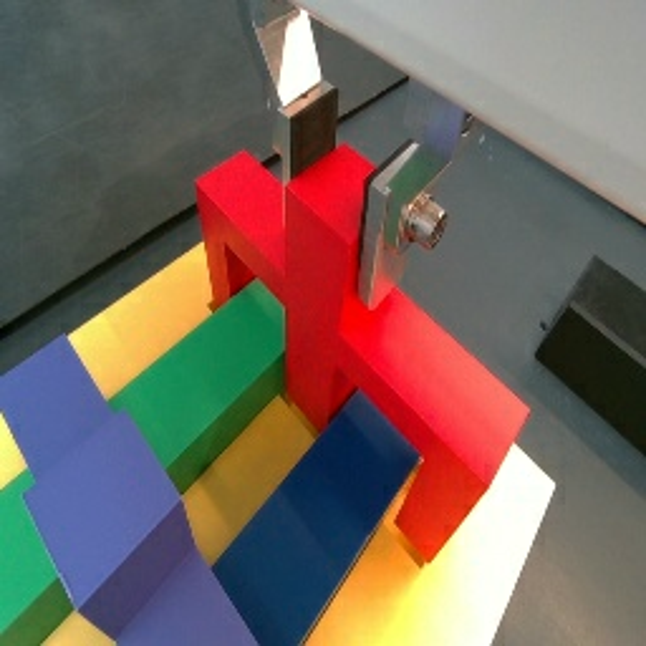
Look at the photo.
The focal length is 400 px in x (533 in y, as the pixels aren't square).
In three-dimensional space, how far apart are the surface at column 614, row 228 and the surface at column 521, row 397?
Somewhere around 9.4 inches.
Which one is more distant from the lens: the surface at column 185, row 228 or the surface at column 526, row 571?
Looks like the surface at column 185, row 228.
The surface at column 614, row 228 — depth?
16.6 inches.
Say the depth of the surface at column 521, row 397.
That's 11.8 inches.
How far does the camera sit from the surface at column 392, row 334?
The camera is 5.8 inches from the surface at column 392, row 334.
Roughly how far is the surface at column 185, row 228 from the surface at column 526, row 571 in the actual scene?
Roughly 12.4 inches in a straight line.
